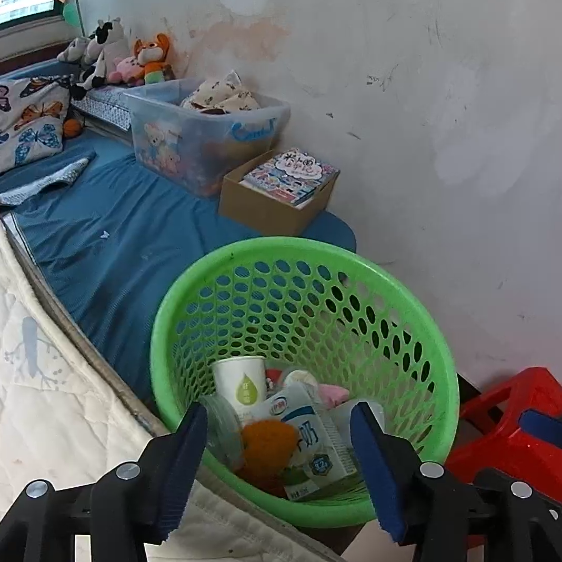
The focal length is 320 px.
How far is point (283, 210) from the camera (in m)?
0.695
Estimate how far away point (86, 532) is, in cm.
6.1
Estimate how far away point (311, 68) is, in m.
0.664
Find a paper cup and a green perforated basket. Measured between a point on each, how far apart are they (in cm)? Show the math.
Paper cup: at (240, 377), depth ≈ 35.2 cm
Green perforated basket: at (304, 303), depth ≈ 38.4 cm
Offset in the image plane ≈ 11.1 cm
Depth offset = 38.4 − 35.2 = 3.2 cm
Distance = √(offset in the image plane² + depth offset²) = √(11.1² + 3.2²) = 11.6 cm
